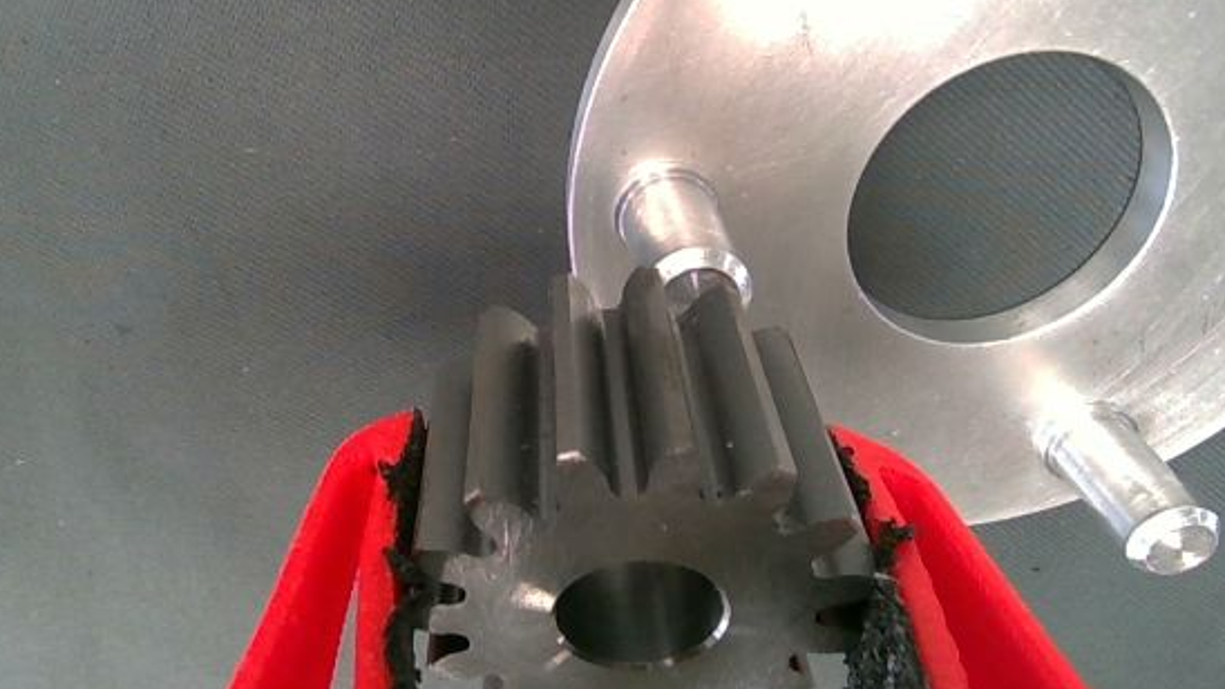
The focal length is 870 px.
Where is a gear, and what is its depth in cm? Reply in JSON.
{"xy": [642, 540], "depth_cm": 7.3}
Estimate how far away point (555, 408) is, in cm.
7.5
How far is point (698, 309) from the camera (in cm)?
8.6
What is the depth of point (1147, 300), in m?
0.146
